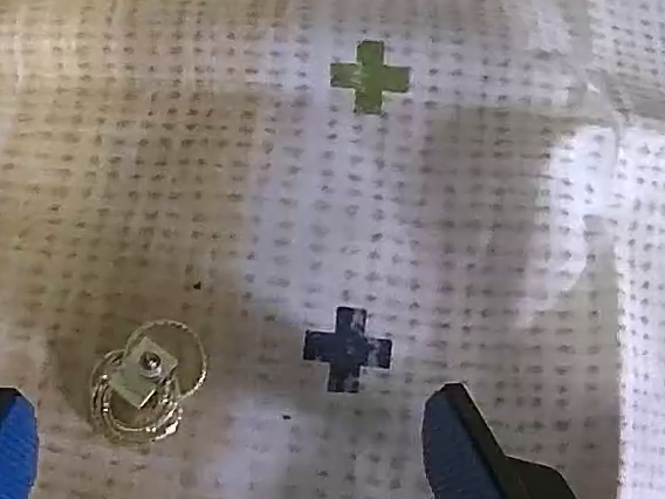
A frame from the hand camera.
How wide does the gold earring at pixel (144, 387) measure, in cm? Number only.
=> 1.8
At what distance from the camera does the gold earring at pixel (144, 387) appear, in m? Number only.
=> 0.129
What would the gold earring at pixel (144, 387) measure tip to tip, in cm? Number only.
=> 2.6
